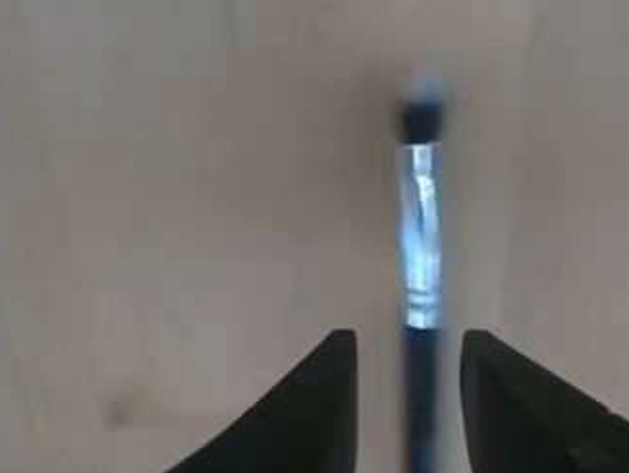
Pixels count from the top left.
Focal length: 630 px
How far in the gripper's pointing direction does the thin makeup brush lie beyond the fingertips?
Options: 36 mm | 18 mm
36 mm
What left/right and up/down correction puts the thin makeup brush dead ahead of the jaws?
Right by 6 mm, then up by 2 mm
